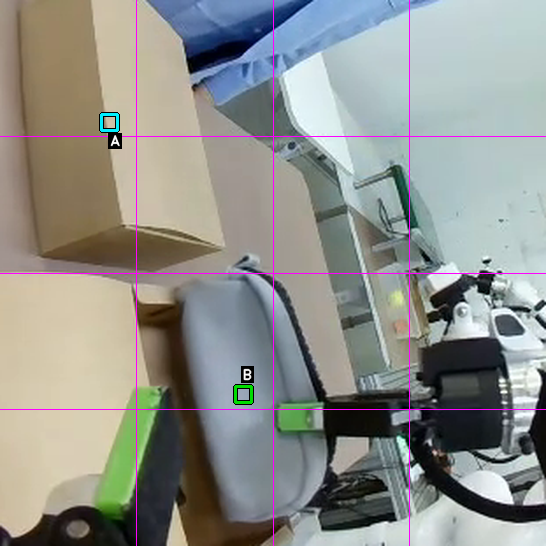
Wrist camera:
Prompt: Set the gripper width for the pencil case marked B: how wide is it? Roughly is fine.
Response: Close to 10 cm.

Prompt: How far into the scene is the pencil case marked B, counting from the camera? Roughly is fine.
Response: Close to 49 cm.

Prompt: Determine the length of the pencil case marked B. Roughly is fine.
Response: Somewhere around 20 cm.

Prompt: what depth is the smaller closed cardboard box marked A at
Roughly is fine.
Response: Roughly 47 cm from the viewpoint.

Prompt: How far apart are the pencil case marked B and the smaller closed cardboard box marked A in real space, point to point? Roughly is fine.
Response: The distance is about 24 cm.

